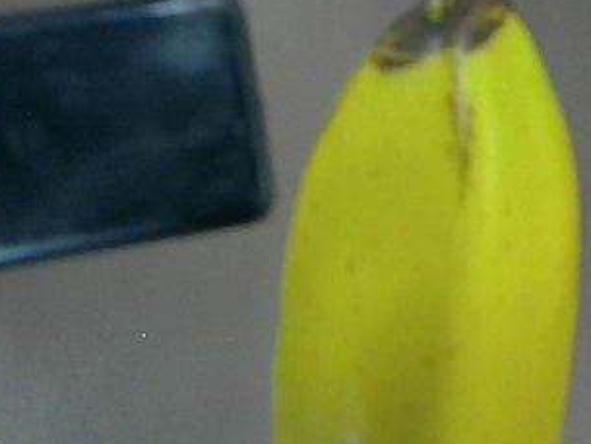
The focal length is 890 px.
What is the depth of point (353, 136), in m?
0.117
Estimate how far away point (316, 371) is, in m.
0.116
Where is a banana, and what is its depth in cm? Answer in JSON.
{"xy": [431, 278], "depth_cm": 10.7}
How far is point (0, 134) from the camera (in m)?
0.073
